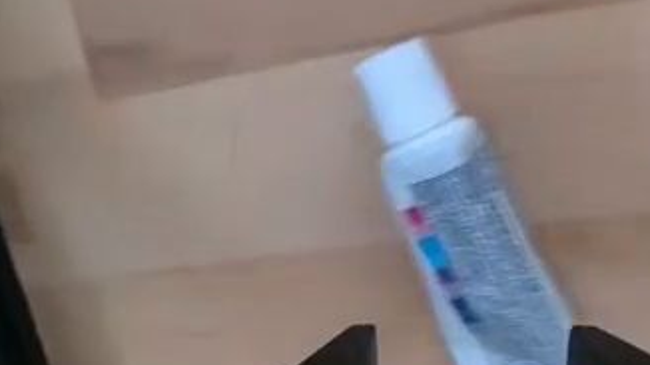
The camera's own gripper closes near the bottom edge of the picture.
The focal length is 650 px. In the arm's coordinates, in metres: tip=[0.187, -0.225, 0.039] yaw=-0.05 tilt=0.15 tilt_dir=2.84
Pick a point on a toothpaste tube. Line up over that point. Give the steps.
Toothpaste tube: at (461, 246)
Where the gripper would land: (488, 276)
Gap right in the picture: about -0.006 m
Gap up in the picture: about 0.007 m
Picture right, in the arm's axes = (cos(yaw), sin(yaw)) = (cos(-0.05), sin(-0.05)) = (0.999, -0.050)
Picture up, in the arm's axes = (-sin(yaw), cos(yaw)) = (0.050, 0.999)
Move = gap right * picture right + gap up * picture up = -0.006 * (0.999, -0.050) + 0.007 * (0.050, 0.999) = (-0.006, 0.007) m
New position = tip + move = (0.187, -0.225) + (-0.006, 0.007) = (0.181, -0.218) m
Distance to move = sqrt((-0.006)^2 + 0.007^2) = 0.009 m
Lined up to begin with (within 0.02 m)? 0.009 < 0.02, so yes
